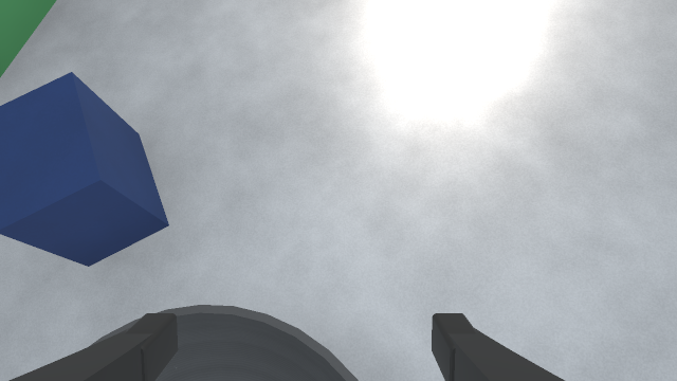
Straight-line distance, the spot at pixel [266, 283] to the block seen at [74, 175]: 9.0 cm.
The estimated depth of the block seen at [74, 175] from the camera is 17.2 cm.
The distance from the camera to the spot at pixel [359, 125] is 22.6 cm.
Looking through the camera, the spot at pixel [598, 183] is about 19.5 cm away.
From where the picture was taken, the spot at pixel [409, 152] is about 21.5 cm away.
